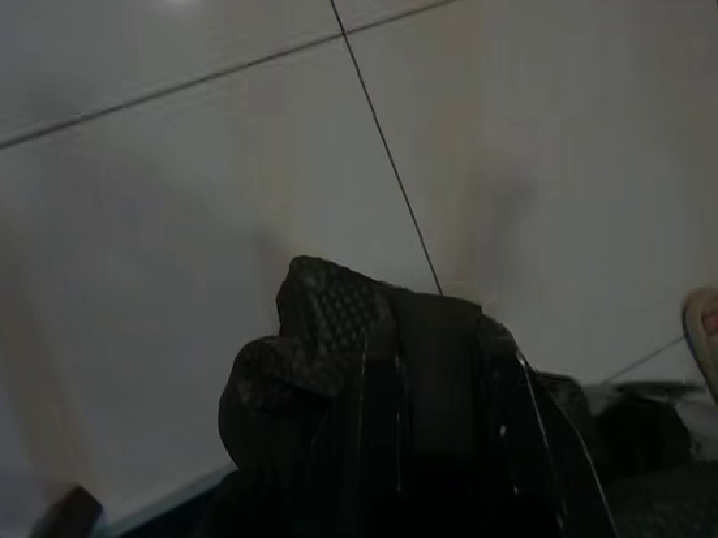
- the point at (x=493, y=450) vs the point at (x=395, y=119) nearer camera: The point at (x=493, y=450)
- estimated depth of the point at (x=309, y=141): 57.0 centimetres
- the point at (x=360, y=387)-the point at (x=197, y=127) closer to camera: The point at (x=360, y=387)
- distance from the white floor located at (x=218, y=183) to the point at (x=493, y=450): 51.3 centimetres
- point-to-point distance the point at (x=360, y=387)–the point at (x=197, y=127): 50.8 centimetres
